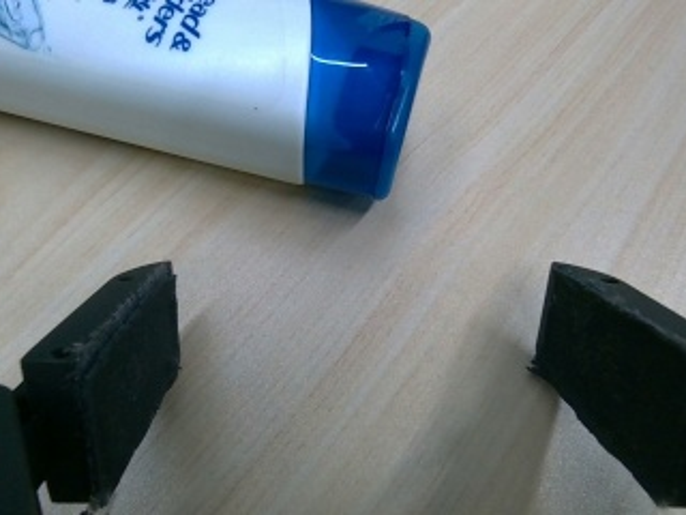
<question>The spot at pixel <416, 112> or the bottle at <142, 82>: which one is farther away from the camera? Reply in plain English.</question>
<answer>Of the pair the spot at pixel <416, 112> and the bottle at <142, 82>, the one farther out is the spot at pixel <416, 112>.</answer>
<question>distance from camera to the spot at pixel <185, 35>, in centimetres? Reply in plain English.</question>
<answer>The camera sees the spot at pixel <185, 35> at a depth of 9.9 cm.</answer>
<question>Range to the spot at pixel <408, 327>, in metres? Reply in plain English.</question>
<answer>The camera sees the spot at pixel <408, 327> at a depth of 0.108 m.</answer>
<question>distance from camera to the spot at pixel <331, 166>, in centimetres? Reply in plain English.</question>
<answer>The spot at pixel <331, 166> has a depth from the camera of 10.7 cm.</answer>
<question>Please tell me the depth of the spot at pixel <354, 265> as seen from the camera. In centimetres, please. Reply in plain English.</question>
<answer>The distance from the camera to the spot at pixel <354, 265> is 11.4 cm.</answer>
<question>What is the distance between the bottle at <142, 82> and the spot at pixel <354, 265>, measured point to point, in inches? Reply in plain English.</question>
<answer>Going straight from the bottle at <142, 82> to the spot at pixel <354, 265> covers 2.5 in.</answer>
